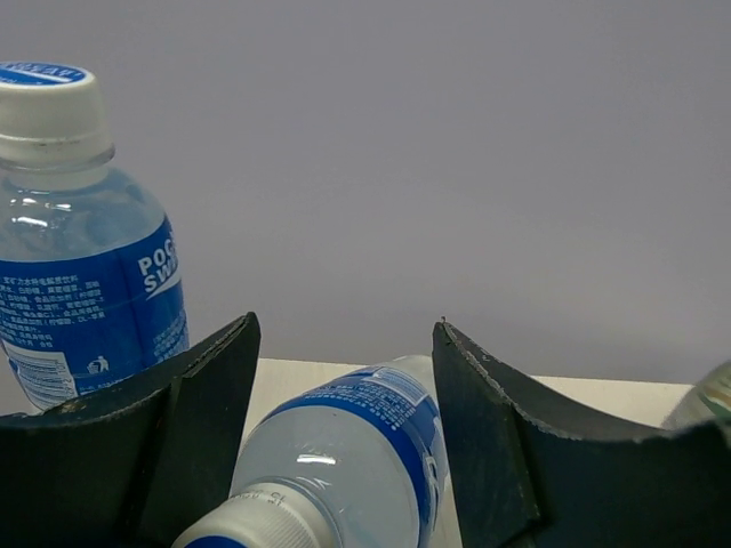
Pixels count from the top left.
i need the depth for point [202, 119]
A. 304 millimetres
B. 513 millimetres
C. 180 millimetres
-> A.
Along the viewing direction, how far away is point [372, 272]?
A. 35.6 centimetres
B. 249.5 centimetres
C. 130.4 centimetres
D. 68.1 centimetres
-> A.
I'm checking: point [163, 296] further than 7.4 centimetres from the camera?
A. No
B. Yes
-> B.
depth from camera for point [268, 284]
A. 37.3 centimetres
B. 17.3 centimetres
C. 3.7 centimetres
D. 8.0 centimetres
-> A.
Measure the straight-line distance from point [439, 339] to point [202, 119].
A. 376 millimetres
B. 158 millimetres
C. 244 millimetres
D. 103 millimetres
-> C.
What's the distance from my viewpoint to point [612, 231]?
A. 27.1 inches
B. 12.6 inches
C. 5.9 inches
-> B.
